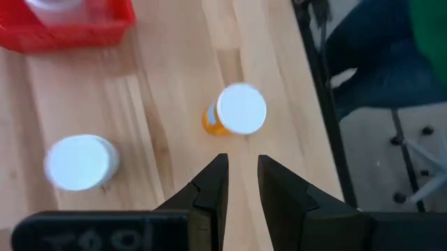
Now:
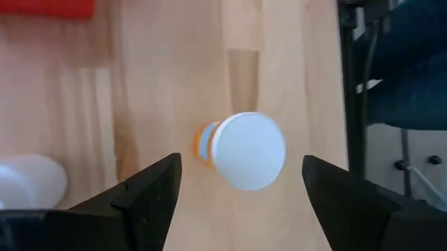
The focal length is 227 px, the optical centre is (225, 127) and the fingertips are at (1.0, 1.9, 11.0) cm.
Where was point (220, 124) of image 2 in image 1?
[219, 97]
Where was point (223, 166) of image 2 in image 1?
[226, 121]
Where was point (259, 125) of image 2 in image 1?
[245, 93]
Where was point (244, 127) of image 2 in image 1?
[235, 94]
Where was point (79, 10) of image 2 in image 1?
[111, 39]
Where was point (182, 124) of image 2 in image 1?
[192, 107]
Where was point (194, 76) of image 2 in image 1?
[195, 72]
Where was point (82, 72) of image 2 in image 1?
[118, 80]
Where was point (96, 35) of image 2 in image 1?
[124, 54]
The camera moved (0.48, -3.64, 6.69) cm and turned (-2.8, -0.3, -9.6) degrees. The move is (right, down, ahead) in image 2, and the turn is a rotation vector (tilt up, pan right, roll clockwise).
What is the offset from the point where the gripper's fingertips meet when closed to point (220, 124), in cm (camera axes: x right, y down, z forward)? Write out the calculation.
In image 1: (219, 97)
Lens distortion: small
Without the rotation = (219, 97) rotated by (2.8, 0.3, 9.6) degrees = (226, 85)
Shift in y = 85 - 124 = -39 px
Pixels from centre = 85 - 127 = -42 px
Depth = (focal length * move down - pixels from centre * move ahead) / shift = (227 * (-3.64) - (-42) * 6.69) / (-39) = (-826.28 - (-280.98)) / (-39) = -545.3 / (-39) = 14.0 cm
Right of the camera = (x - centre x) * depth / focal length = (220 - 225) * 14.0 / 227 = -0.3 cm
Down from the camera = (y - centre y) * depth / focal length = (124 - 127) * 14.0 / 227 = -0.2 cm
Offset = (right, down, depth) - fingertips = (-0.3, -0.2, 14.0) - (1.0, 1.9, 11.0) = (-1.3, -2.1, 3.0) cm
Between the fingers? no
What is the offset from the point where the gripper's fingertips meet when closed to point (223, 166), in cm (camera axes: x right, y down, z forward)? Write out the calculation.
In image 1: (226, 121)
Lens distortion: small
Without the rotation = (226, 121) rotated by (2.8, 0.3, 9.6) degrees = (229, 110)
Shift in y = 110 - 166 = -56 px
Pixels from centre = 110 - 127 = -17 px
Depth = (focal length * move down - pixels from centre * move ahead) / shift = (227 * (-3.64) - (-17) * 6.69) / (-56) = (-826.28 - (-113.73)) / (-56) = -712.55 / (-56) = 12.7 cm
Right of the camera = (x - centre x) * depth / focal length = (223 - 225) * 12.7 / 227 = -0.1 cm
Down from the camera = (y - centre y) * depth / focal length = (166 - 127) * 12.7 / 227 = 2.2 cm
Offset = (right, down, depth) - fingertips = (-0.1, 2.2, 12.7) - (1.0, 1.9, 11.0) = (-1.1, 0.3, 1.7) cm
Between the fingers? no
